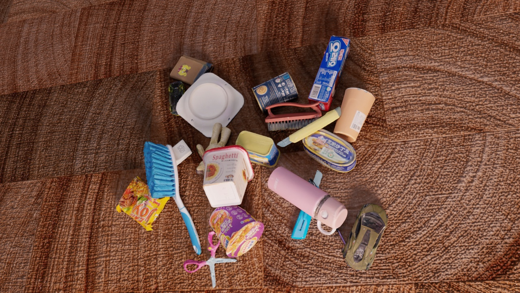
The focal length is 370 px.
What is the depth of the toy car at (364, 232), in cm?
84.5
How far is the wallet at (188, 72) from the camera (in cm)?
114.5
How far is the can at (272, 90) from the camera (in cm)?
102.3
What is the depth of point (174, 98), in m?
1.10
